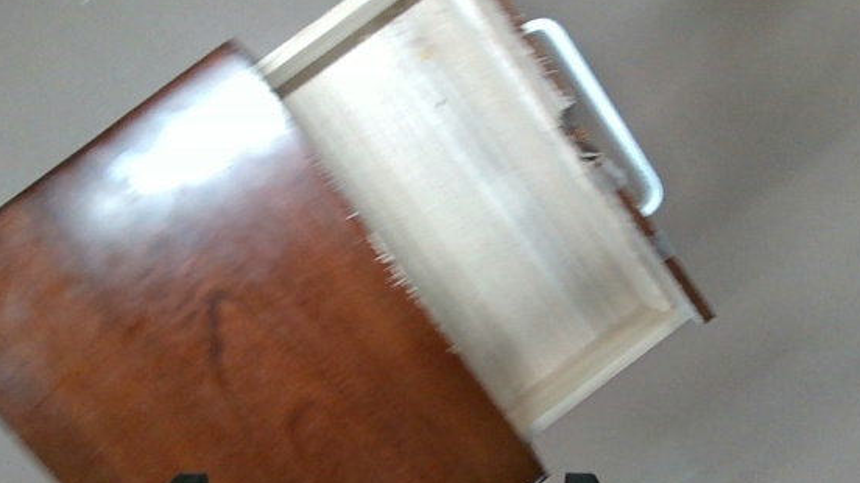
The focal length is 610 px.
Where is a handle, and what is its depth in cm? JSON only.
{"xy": [613, 122], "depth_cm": 42.7}
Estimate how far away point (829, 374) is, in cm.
63.4
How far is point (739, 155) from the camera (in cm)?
59.1
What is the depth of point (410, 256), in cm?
46.8
